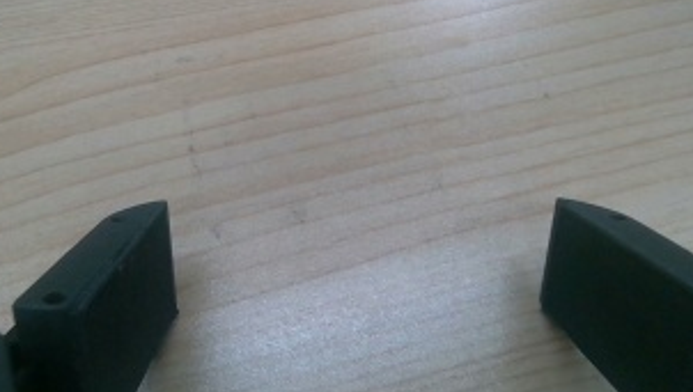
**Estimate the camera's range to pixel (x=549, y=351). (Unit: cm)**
I'd say 11 cm.

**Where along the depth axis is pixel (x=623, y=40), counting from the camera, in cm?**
15 cm, roughly.

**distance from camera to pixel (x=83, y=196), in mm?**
Depth: 116 mm.

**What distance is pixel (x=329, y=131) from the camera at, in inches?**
Maybe 5 in.

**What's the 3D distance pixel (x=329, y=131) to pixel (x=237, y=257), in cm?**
~4 cm

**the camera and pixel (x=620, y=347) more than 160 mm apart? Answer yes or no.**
no

